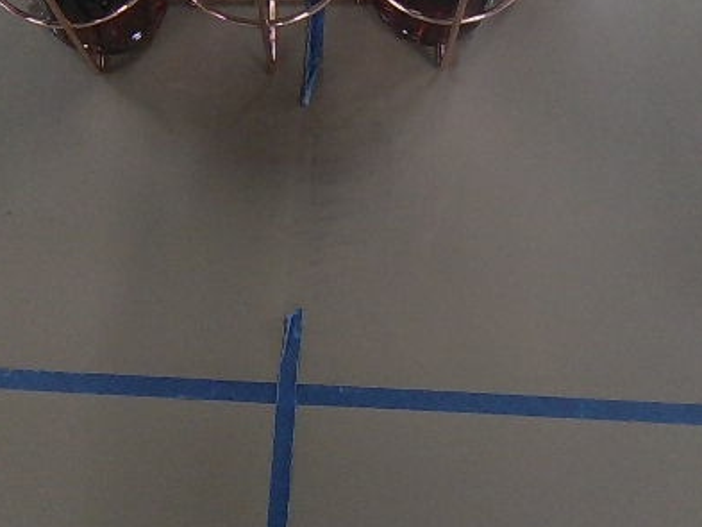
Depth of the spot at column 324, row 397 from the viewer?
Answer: 40.4 centimeters
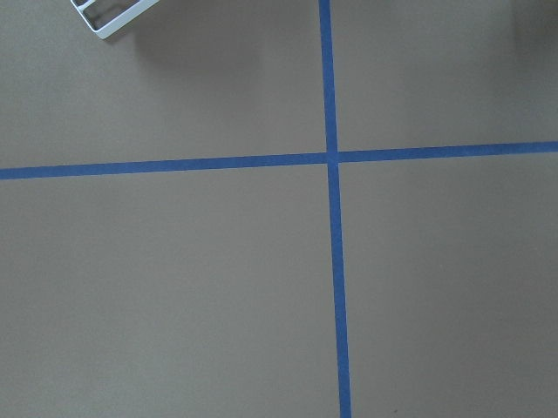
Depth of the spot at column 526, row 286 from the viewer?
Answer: 36.1 centimeters
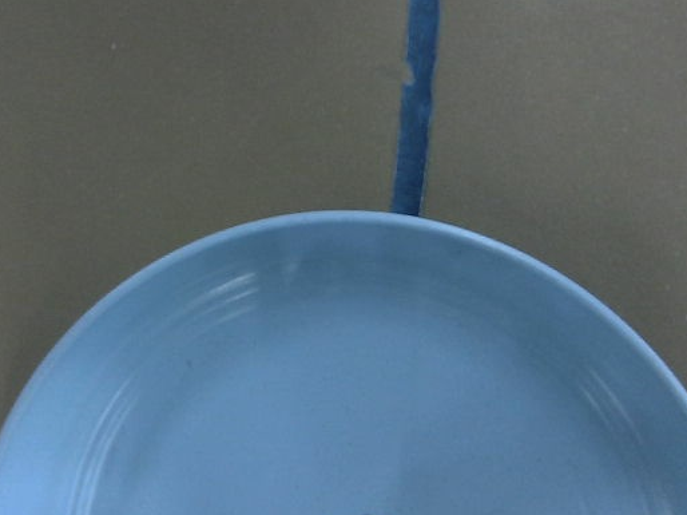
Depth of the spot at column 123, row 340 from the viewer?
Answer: 17.1 centimeters
